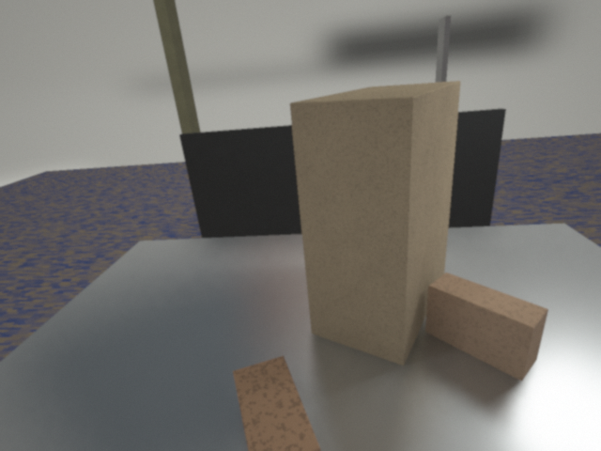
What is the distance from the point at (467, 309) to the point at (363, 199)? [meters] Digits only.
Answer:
0.149
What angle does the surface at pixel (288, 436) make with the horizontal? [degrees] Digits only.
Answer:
0
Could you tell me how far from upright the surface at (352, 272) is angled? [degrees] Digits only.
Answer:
0
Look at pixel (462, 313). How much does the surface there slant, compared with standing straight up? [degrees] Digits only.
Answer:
0
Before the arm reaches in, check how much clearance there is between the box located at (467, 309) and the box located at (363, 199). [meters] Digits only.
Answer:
0.006
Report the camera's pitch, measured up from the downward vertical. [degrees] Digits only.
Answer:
67
